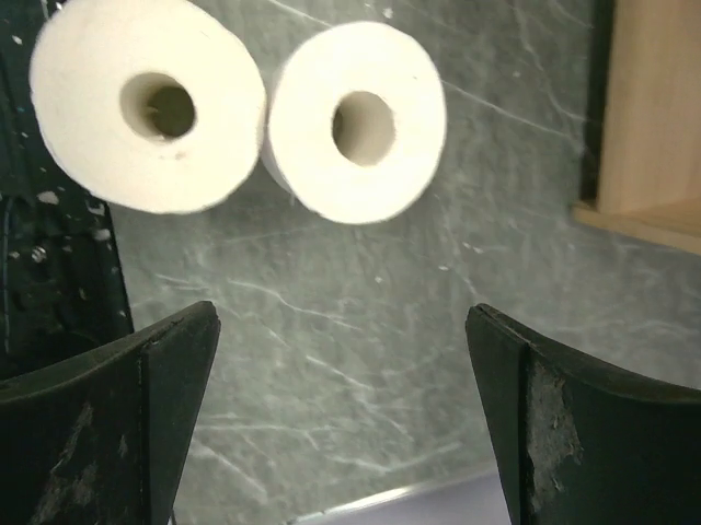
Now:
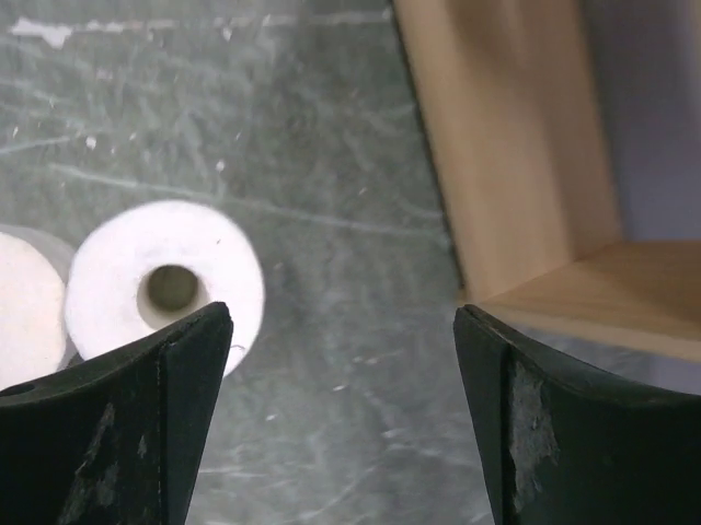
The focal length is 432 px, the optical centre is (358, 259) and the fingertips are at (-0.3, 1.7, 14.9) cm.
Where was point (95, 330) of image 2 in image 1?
[292, 144]
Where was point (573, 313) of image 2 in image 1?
out of view
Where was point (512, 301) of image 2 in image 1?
[645, 217]
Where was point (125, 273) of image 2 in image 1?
[326, 92]
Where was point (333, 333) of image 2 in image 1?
[452, 213]
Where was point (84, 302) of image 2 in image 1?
[288, 113]
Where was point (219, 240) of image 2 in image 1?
[415, 76]
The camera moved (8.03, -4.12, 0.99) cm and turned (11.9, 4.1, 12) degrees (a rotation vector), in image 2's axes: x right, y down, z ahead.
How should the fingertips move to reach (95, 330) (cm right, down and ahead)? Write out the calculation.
Match in image 1: (292, 144)
Lens distortion: small
Without the rotation = (292, 144) rotated by (-11.9, -4.1, -12) degrees = (249, 254)
Disparity in x = 249 - 95 = 154 px
Pixels from centre = 249 - 358 = -109 px
Depth = (focal length * move right - pixels from centre * move ahead) / disparity = (432 * 8.03 - (-109) * 0.99) / 154 = (3468.96 - (-107.91)) / 154 = 3576.87 / 154 = 23.2 cm
Right of the camera ≈ -14.3 cm
Down from the camera ≈ 3.9 cm
From the fingertips = (right, down, depth) - fingertips = (-14.3, 3.9, 23.2) - (-0.3, 1.7, 14.9) = (-14.0, 2.2, 8.3) cm
Between the fingers? no
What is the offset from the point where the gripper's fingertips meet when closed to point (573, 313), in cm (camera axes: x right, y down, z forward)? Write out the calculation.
Match in image 1: out of view, so can't triangulate
Depth ≈ 31.0 cm
Right of the camera = (x - centre x) * depth / focal length = (573 - 358) * 31.0 / 432 = 15.4 cm
Down from the camera = (y - centre y) * depth / focal length = (313 - 259) * 31.0 / 432 = 3.9 cm
From the fingertips = (right, down, depth) - fingertips = (15.4, 3.9, 31.0) - (-0.3, 1.7, 14.9) = (15.7, 2.2, 16.1) cm
Between the fingers? no
